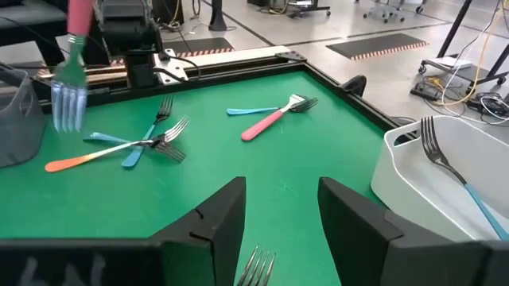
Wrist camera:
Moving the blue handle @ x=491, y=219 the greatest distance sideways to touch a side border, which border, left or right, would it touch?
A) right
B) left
B
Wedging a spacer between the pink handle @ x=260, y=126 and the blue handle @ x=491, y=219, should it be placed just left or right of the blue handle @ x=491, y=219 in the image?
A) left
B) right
A
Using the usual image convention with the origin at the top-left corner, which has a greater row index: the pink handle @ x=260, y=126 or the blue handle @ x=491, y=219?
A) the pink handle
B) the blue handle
B
